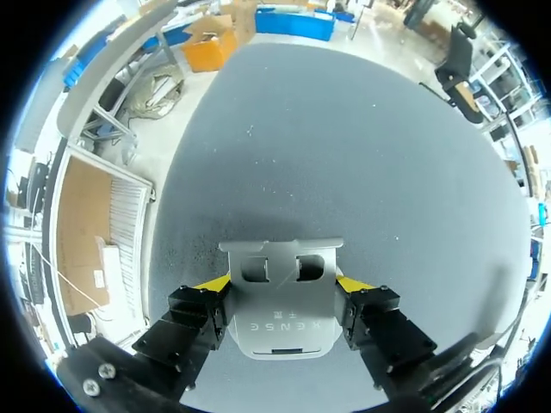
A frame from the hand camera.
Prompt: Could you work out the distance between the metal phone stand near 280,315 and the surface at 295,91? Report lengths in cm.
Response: Around 20.0 cm.

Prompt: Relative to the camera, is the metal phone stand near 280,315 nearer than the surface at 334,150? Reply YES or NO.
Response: YES

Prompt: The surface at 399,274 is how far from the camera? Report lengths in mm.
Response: That's 139 mm.

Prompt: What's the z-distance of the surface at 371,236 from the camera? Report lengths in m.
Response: The camera is 0.143 m from the surface at 371,236.

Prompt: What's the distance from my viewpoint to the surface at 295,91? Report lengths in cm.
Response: That's 16.1 cm.

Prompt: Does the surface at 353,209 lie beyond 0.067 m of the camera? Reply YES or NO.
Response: YES

